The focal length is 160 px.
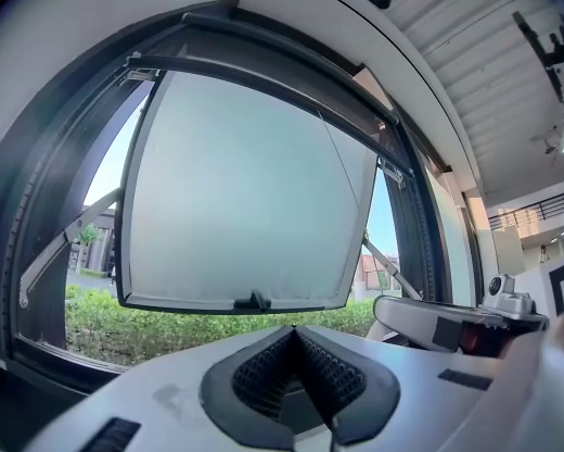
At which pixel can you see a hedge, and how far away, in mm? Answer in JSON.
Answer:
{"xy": [158, 333], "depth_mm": 798}

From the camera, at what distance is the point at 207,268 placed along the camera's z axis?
17.31 inches

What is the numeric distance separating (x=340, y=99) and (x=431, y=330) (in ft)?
2.238

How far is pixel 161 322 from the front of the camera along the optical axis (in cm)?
80.8

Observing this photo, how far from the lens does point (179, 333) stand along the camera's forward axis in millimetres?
851

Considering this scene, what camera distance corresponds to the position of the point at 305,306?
542 millimetres

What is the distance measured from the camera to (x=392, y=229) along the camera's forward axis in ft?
1.725

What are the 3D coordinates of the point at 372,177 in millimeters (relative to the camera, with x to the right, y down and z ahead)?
(359, -201, 601)

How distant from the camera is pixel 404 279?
0.422 metres

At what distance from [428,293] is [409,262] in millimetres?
122

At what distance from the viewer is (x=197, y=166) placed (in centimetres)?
41.8

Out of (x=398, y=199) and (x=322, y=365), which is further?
(x=398, y=199)

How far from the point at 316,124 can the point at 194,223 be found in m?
0.515

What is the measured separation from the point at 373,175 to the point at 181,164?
0.663 m

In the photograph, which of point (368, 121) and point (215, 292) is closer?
point (215, 292)

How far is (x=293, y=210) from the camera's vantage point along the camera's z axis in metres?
0.528

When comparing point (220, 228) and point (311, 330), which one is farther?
point (220, 228)

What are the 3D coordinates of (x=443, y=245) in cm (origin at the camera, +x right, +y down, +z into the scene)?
(46.6, 4.2, 35.3)
